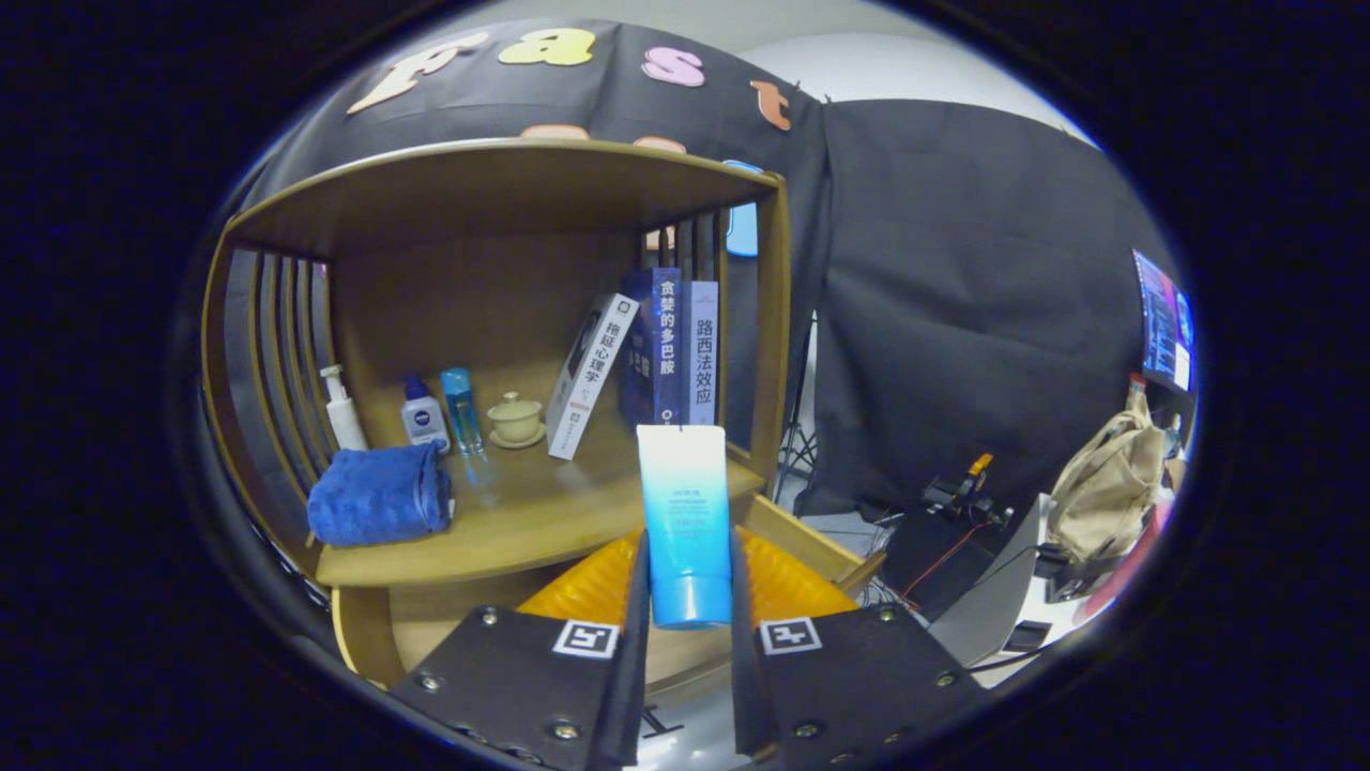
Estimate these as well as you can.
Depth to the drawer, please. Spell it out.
three hundred twenty-eight millimetres
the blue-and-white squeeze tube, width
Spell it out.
thirty-four millimetres
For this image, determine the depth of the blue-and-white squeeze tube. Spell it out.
one hundred thirty-one millimetres
